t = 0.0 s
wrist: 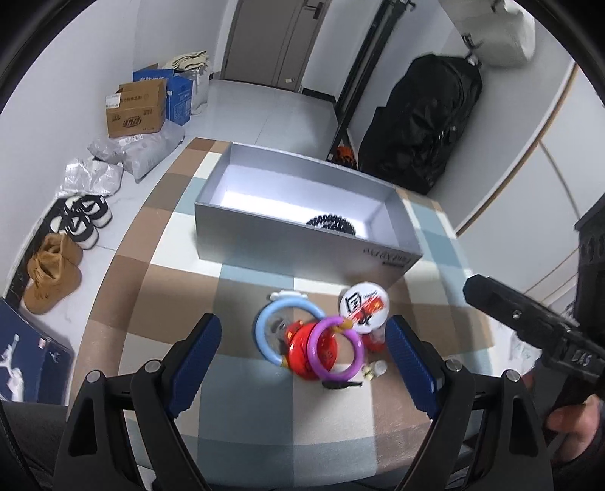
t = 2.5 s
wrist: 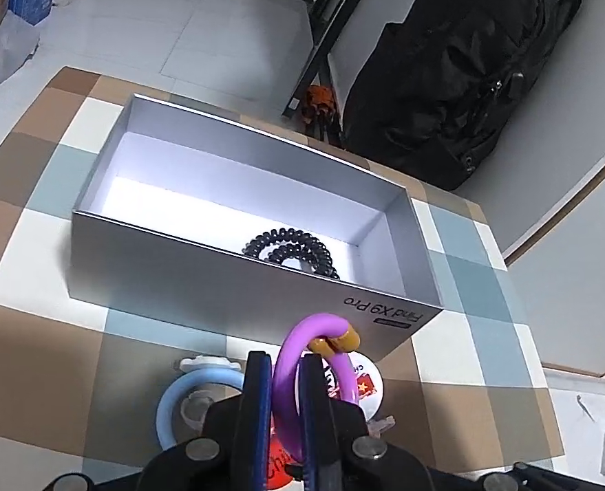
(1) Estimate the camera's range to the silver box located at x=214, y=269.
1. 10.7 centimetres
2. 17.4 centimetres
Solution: 2
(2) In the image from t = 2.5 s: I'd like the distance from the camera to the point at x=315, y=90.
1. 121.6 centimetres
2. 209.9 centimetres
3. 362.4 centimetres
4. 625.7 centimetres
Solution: 1
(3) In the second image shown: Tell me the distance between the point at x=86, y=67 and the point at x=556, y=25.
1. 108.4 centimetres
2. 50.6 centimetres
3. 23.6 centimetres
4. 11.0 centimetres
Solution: 1
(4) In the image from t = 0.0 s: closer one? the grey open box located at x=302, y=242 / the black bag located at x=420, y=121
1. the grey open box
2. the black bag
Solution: 1
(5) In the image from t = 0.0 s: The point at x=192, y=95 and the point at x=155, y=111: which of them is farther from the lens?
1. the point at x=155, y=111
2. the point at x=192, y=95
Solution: 2
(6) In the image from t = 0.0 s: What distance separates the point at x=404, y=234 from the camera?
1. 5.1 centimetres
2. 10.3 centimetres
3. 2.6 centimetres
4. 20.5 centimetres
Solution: 4
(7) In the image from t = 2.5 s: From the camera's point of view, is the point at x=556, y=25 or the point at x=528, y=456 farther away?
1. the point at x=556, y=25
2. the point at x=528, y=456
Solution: 1
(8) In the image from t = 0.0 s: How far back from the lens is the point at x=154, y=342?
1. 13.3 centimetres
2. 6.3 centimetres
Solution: 1
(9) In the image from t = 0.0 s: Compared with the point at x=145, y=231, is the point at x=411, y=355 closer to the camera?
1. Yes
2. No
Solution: 1
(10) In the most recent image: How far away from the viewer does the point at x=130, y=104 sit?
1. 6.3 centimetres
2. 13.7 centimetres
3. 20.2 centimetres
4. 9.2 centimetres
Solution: 3
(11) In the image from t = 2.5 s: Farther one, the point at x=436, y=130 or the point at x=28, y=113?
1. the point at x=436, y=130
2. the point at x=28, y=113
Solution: 1
